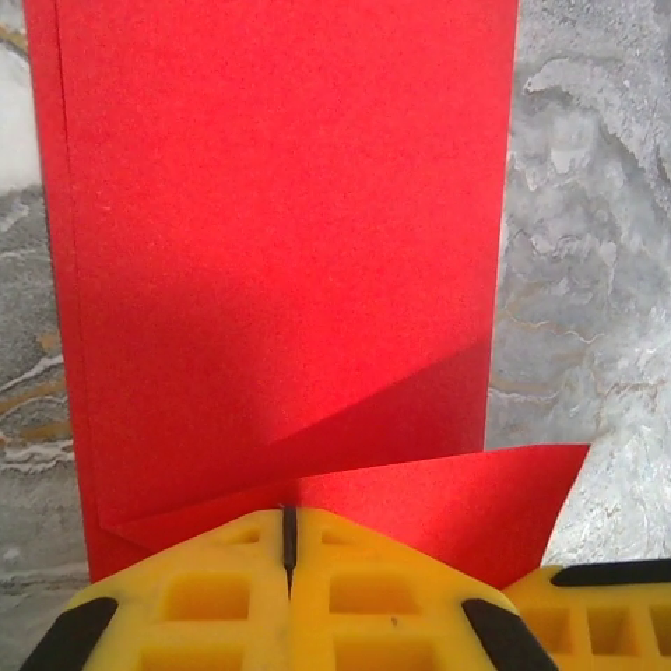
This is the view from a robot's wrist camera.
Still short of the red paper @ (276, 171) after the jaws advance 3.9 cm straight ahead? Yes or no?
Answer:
No
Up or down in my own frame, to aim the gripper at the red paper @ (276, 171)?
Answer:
Up
